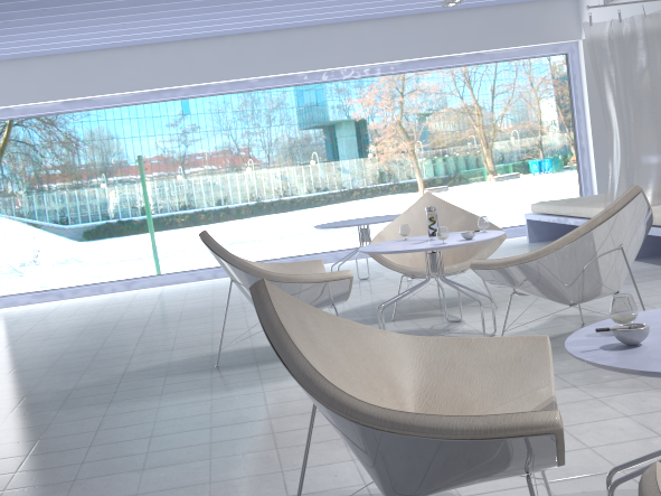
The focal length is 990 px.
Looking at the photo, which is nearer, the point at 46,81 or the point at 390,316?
the point at 390,316

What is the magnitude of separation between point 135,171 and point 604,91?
19.8 ft

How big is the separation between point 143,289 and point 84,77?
2211 mm

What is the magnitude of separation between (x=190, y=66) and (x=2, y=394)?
209 inches

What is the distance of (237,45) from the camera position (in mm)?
10094

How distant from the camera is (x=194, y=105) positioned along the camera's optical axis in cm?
1183

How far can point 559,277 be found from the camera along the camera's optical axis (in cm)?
466

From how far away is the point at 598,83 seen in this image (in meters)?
7.72

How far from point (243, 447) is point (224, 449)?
0.24 ft

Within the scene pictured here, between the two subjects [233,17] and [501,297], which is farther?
[233,17]

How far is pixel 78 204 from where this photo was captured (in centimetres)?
1176

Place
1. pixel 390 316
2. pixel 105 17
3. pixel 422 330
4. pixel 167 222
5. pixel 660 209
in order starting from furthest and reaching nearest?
pixel 167 222
pixel 105 17
pixel 660 209
pixel 390 316
pixel 422 330

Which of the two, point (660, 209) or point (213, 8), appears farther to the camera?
point (213, 8)

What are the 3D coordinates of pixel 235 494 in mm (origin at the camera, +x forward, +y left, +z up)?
(3237, 311, -805)

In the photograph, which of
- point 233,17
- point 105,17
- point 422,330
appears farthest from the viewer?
point 233,17

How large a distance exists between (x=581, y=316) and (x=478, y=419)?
348cm

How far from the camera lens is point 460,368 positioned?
111 inches

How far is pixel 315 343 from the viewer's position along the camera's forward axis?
2572 millimetres

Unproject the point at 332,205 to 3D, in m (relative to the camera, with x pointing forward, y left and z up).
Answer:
(12.11, -0.03, 0.52)

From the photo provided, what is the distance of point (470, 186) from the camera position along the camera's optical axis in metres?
12.3

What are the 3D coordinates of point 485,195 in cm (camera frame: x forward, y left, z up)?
(1232, -193, 65)

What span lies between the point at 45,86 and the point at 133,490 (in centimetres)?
727

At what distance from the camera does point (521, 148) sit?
40.5 feet
